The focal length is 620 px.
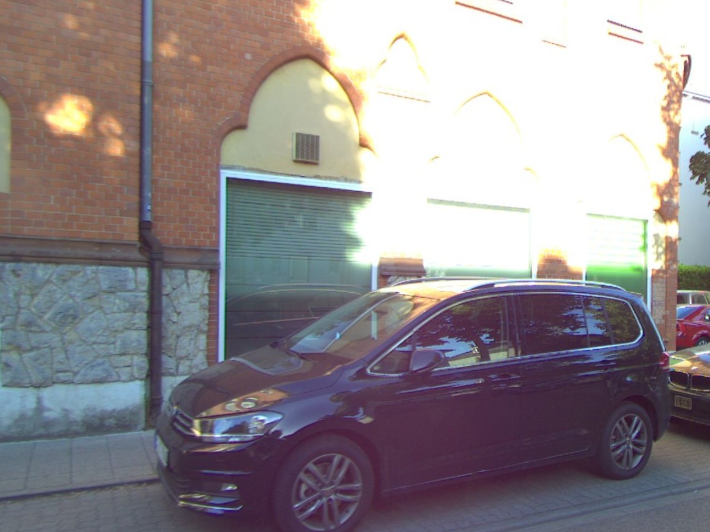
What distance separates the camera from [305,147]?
7822 millimetres

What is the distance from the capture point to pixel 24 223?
6.40 metres

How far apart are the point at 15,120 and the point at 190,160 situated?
1654 mm

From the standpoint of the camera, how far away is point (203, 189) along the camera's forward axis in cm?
733

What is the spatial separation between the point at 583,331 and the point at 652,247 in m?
6.41

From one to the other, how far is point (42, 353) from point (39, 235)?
43.2 inches

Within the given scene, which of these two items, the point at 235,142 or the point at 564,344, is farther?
the point at 235,142

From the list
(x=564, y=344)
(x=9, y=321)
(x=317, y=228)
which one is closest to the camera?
(x=564, y=344)

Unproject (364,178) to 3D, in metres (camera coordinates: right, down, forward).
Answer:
(0.15, -1.10, 8.21)

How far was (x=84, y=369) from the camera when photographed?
6473 millimetres

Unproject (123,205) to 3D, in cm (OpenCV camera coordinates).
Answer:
(-235, -59, 674)

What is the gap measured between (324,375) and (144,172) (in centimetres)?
394

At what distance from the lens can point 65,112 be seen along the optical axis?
21.4 ft

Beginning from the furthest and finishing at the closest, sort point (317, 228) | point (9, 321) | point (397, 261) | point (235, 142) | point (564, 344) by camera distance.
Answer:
point (317, 228) → point (397, 261) → point (235, 142) → point (9, 321) → point (564, 344)

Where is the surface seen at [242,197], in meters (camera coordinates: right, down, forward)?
(-3.92, -2.34, 22.75)

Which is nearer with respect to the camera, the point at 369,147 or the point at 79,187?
the point at 79,187

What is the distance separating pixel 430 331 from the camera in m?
5.63

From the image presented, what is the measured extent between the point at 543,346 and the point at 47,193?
197 inches

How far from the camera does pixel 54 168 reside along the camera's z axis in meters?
6.50

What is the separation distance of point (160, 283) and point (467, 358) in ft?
12.0

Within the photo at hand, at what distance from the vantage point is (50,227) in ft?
21.3

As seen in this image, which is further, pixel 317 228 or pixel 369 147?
pixel 317 228

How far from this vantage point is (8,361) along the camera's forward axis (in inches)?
245
